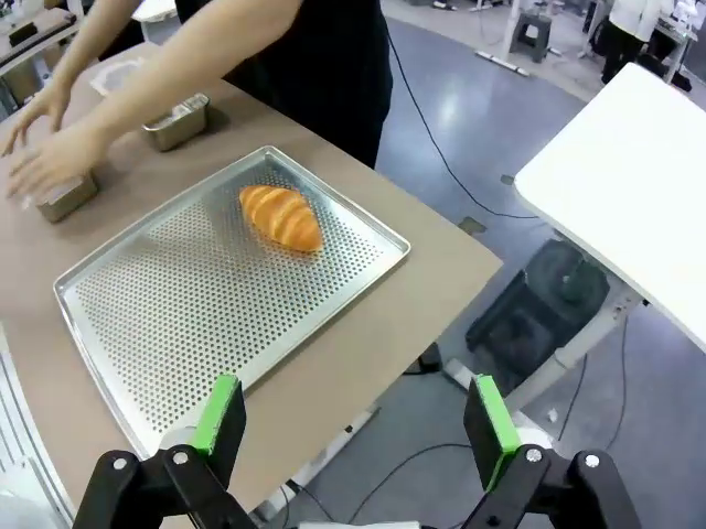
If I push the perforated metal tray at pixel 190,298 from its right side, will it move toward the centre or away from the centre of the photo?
Away from the centre
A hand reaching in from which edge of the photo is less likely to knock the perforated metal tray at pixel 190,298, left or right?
Right
